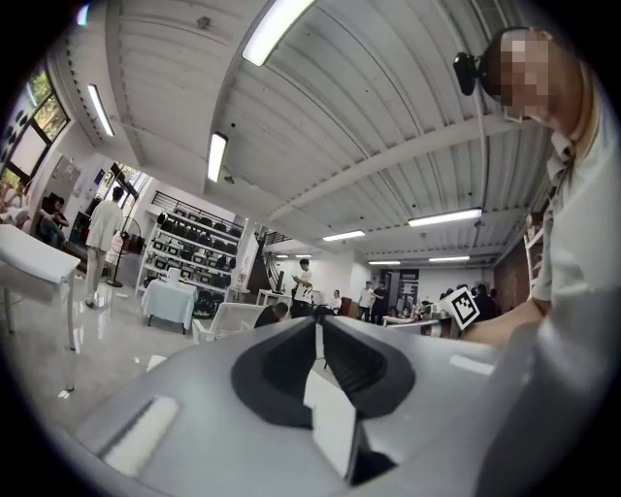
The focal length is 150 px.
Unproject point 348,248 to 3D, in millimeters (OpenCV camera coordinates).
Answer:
(1323, 18, 5313)

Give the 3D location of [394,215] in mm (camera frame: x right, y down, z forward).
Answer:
(1773, -712, 2903)

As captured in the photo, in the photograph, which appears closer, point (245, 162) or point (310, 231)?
point (245, 162)

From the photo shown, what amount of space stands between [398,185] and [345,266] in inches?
141.83

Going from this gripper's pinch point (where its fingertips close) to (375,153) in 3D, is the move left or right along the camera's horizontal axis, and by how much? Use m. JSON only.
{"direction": "right", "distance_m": 0.803}

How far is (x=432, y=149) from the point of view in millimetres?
1155

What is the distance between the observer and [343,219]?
359.0cm

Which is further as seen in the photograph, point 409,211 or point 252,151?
point 409,211

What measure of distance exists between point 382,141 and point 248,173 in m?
2.319

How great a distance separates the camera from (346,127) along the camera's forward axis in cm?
137.9

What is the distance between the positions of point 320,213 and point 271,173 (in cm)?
152.2

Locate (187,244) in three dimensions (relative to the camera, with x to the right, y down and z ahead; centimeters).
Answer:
(-283.9, -9.9, 270.0)

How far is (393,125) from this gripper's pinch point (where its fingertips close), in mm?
1987

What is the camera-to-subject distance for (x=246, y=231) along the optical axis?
3838mm

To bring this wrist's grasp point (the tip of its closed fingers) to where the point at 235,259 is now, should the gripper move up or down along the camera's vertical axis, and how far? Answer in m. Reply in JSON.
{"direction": "down", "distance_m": 0.210}

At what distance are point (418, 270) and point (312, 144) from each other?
5673mm

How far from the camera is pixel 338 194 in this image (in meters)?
2.693

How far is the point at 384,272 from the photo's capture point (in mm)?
5456

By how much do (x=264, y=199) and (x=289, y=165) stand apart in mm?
1450

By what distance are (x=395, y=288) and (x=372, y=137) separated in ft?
17.556

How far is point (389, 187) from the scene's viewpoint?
2.149 meters

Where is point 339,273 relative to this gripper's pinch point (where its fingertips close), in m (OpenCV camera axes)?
(0.965, 0.879, 5.260)

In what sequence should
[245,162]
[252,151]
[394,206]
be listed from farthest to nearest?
[394,206], [245,162], [252,151]

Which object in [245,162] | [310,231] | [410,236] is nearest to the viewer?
[245,162]

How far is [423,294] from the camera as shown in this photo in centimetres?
473.1

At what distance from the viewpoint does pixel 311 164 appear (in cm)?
206.7

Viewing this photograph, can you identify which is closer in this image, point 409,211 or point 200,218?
point 409,211
